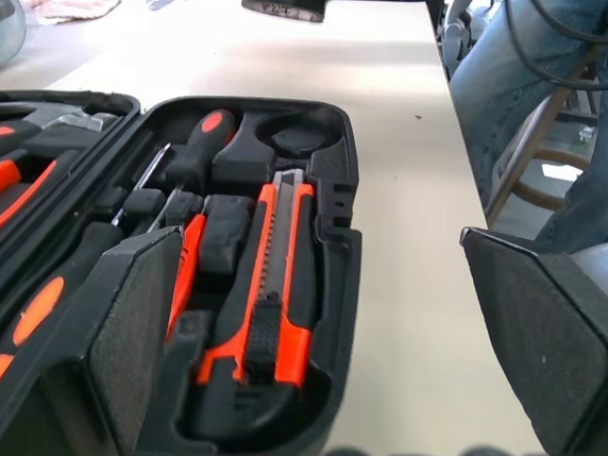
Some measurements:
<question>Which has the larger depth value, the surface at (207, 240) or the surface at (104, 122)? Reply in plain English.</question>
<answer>When the surface at (207, 240) and the surface at (104, 122) are compared by camera distance, the farther is the surface at (104, 122).</answer>
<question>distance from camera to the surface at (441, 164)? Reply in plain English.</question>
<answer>From the viewpoint of this photo, the surface at (441, 164) is 26.9cm away.</answer>
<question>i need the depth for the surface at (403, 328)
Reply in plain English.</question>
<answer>The surface at (403, 328) is at a depth of 17.2cm.</answer>
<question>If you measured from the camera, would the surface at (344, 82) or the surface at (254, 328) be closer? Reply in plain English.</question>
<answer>Of the surface at (344, 82) and the surface at (254, 328), nearest the camera position is the surface at (254, 328).</answer>
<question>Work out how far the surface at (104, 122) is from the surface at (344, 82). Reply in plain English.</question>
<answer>The distance from the surface at (104, 122) to the surface at (344, 82) is 19.7cm.</answer>
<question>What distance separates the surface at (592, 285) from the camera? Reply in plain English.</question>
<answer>The z-distance from the camera to the surface at (592, 285) is 7.0cm.</answer>
